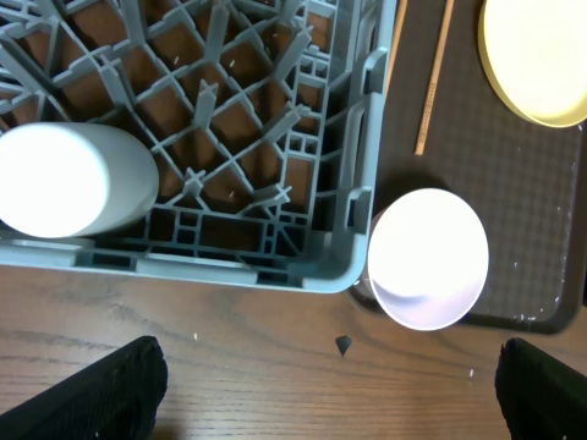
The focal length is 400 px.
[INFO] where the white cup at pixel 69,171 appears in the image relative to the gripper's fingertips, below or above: above
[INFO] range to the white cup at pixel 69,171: 19.4 cm
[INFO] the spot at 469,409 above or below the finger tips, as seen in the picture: below
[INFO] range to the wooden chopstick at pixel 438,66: 39.1 cm
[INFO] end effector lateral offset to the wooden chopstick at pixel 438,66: right by 11.1 cm
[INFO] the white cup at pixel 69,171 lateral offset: left by 12.6 cm
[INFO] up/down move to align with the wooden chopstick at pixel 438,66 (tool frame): up by 3.6 cm
